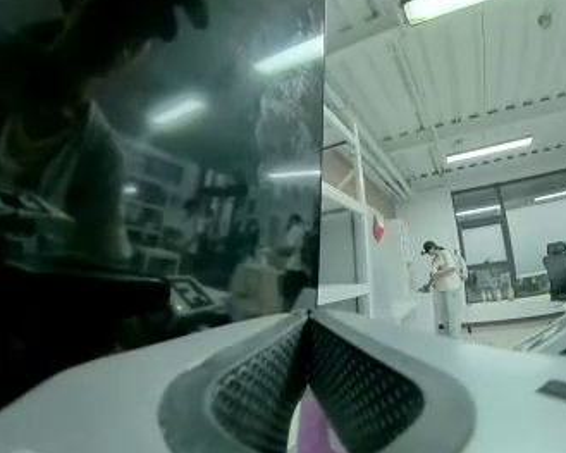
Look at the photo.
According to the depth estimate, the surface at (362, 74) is 1.92 m from the camera.
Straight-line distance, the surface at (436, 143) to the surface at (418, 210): 1.51 m.
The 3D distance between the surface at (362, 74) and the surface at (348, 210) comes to 1.42 m.
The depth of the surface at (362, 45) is 1.48 m.
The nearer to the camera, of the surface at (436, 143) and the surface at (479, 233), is the surface at (436, 143).
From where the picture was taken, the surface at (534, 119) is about 1.94 m away.
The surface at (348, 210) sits 1.28 m from the camera.
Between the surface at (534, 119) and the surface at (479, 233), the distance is 1.96 m.
